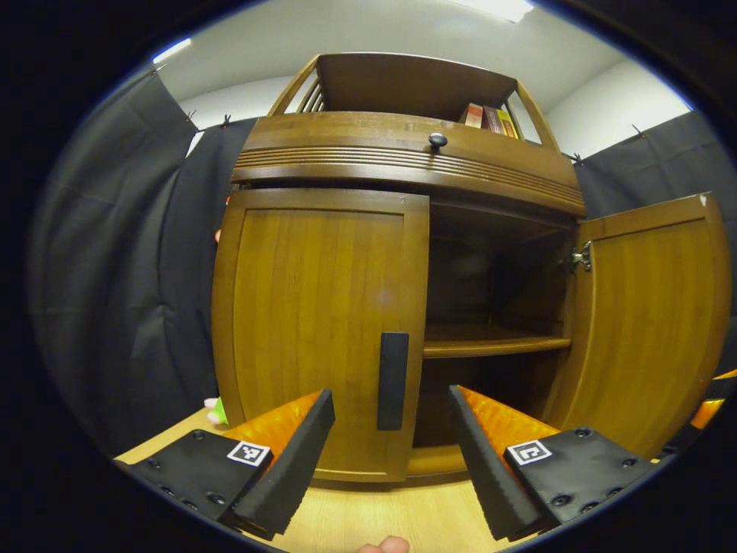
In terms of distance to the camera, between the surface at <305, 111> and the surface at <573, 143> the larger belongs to the surface at <573, 143>.
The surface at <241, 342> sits 280 millimetres from the camera.
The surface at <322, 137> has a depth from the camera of 296 millimetres.
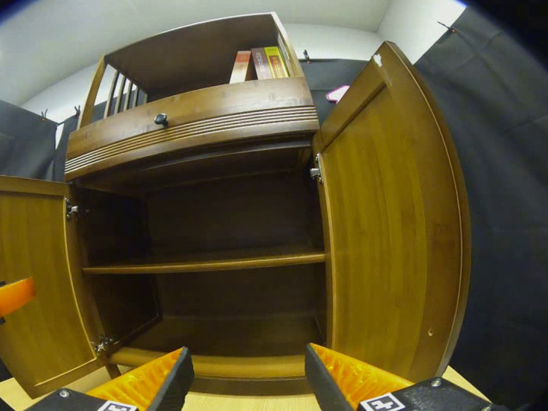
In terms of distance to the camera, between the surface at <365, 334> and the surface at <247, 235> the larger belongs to the surface at <247, 235>.
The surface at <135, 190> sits 699 millimetres from the camera.
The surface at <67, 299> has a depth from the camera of 347 millimetres.
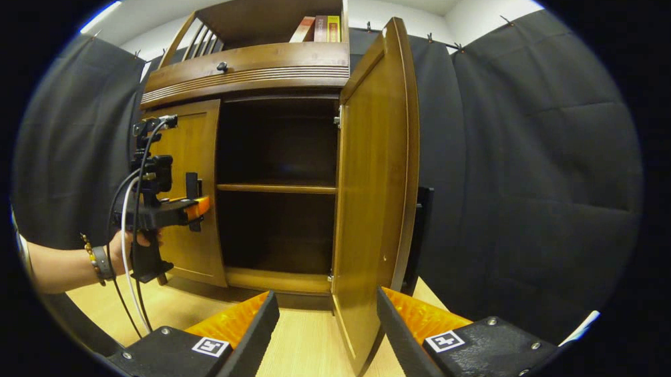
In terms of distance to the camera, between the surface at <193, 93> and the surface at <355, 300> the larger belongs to the surface at <193, 93>.
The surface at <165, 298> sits 409 millimetres from the camera.
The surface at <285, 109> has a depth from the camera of 540 millimetres.
